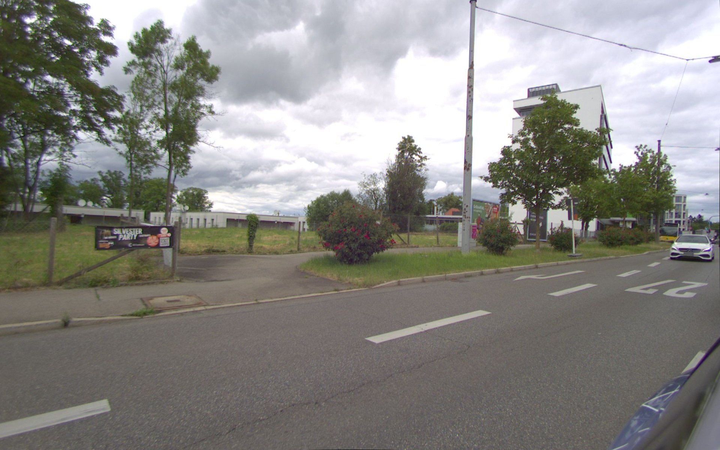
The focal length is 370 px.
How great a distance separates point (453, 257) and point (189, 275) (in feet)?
30.0

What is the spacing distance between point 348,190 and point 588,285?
41.8 metres

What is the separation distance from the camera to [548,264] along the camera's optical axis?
15.3m

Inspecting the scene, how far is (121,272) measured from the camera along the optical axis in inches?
348

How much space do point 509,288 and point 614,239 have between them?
946 inches

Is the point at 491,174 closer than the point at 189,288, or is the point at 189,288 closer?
the point at 189,288

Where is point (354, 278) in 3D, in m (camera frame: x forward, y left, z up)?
(9.58, 0.01, -1.44)

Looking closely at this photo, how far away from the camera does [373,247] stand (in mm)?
11577

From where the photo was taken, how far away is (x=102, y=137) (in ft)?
82.8

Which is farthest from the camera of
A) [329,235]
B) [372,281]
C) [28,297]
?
[329,235]

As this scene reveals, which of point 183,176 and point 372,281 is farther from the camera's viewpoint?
point 183,176

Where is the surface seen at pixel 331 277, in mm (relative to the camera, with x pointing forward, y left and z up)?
(10067, 647, -1473)

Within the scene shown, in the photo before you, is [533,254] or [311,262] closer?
[311,262]

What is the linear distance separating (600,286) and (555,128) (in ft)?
39.2

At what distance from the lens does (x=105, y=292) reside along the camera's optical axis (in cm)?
717

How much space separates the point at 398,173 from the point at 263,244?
37973 mm

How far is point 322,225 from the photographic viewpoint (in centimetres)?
1174

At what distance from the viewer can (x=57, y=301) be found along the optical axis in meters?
6.34

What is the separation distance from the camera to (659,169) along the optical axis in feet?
122

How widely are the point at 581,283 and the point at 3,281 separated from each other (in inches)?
531

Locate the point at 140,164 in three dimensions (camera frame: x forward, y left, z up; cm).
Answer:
(3321, 1918, 485)

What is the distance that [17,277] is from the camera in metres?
7.42

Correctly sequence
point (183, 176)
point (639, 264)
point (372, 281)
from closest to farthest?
point (372, 281) → point (639, 264) → point (183, 176)
